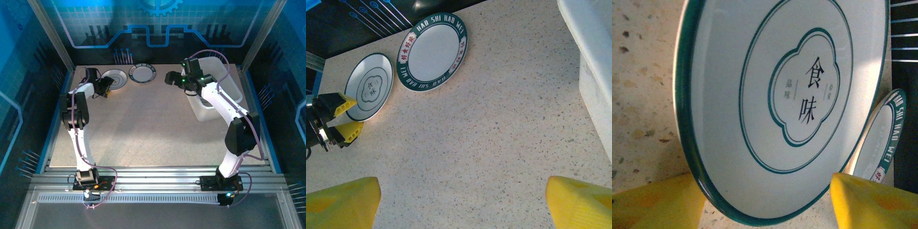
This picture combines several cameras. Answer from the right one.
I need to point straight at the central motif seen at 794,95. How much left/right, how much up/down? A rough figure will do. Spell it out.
right by two centimetres, then up by three centimetres
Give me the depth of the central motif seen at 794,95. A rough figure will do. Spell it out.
eleven centimetres
